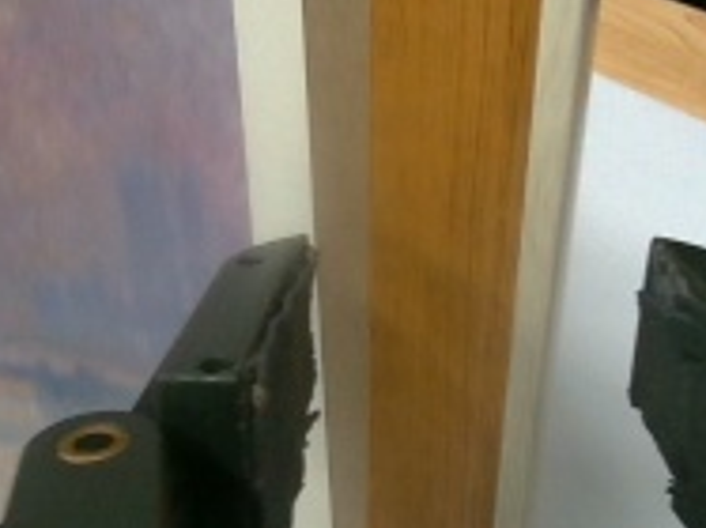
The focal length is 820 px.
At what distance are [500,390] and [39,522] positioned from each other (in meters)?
0.046

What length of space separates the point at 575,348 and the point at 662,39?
0.675 ft

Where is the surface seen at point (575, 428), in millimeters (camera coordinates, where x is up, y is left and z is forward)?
(-45, -62, 223)

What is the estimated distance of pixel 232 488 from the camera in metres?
0.074

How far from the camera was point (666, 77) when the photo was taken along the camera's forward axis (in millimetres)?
358

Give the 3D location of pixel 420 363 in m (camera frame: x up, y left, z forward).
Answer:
(-0.011, -0.008, 0.089)

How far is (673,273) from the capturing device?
0.293 ft

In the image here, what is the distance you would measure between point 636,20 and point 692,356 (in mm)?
349

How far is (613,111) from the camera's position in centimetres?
31.9

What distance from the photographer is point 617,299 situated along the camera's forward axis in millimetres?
252

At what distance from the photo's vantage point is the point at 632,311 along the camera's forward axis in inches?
9.77

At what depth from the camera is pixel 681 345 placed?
86 mm

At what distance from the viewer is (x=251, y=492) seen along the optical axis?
0.074m

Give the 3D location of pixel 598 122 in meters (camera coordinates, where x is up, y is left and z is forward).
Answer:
(0.055, -0.096, 0.315)

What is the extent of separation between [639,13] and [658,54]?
3.7 centimetres

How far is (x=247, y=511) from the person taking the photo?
0.074 m
